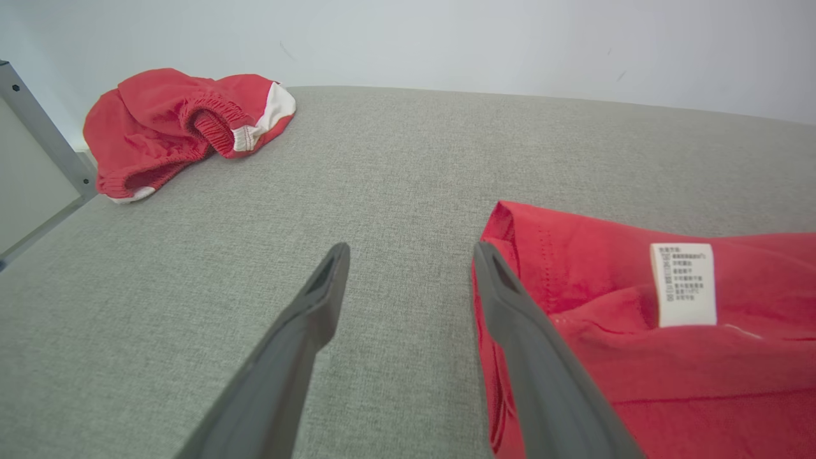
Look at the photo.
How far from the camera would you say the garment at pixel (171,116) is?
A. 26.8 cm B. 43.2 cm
A
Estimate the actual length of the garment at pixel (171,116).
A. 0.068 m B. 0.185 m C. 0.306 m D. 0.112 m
B
